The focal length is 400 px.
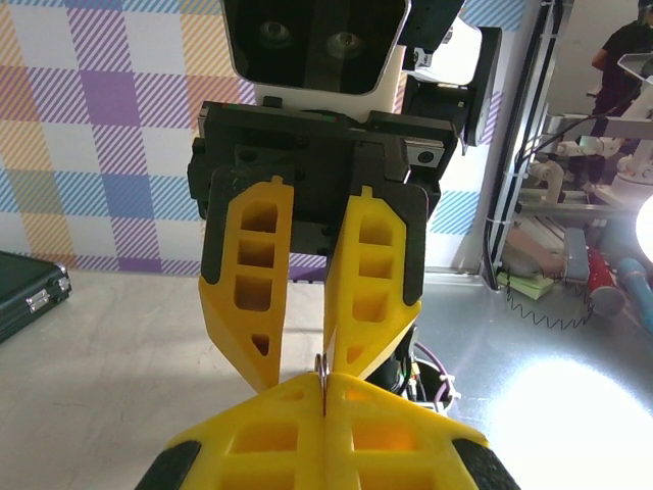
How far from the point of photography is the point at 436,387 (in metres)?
0.528

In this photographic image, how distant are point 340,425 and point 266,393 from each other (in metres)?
0.018

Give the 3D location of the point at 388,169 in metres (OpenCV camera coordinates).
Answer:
(0.023, -0.026, 0.136)

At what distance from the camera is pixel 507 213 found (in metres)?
0.719

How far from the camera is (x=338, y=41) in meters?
0.107

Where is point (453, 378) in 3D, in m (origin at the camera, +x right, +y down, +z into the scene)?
(0.180, 0.178, 0.540)

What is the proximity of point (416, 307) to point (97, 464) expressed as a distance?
441 millimetres

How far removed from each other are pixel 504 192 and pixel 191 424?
60.9cm

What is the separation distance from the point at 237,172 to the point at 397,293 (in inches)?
2.47

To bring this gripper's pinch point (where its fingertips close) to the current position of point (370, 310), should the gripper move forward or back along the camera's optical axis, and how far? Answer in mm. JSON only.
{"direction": "forward", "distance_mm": 32}

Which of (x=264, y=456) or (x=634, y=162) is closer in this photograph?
(x=264, y=456)

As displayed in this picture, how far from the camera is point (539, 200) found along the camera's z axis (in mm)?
1130

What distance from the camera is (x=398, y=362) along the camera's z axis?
45.6 cm

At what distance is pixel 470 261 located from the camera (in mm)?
795

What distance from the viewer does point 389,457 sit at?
60 mm

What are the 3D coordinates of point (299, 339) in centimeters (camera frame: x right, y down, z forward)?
(-3.2, 13.9, 60.0)

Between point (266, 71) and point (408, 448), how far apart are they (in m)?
0.109

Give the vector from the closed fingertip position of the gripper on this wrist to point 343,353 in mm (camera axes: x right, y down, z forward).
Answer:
(6, -5, 19)

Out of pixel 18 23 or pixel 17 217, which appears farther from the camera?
pixel 17 217

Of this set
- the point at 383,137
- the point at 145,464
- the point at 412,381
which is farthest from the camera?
the point at 412,381

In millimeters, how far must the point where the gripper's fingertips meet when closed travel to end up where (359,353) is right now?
24

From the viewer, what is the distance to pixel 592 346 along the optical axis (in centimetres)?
61.1

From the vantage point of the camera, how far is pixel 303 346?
1.924ft

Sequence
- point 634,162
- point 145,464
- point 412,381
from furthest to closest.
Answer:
point 634,162
point 412,381
point 145,464

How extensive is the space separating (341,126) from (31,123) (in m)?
0.774

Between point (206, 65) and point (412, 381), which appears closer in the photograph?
point (412, 381)

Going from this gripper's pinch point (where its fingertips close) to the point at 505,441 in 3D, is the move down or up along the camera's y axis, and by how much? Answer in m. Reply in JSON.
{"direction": "down", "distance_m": 0.191}
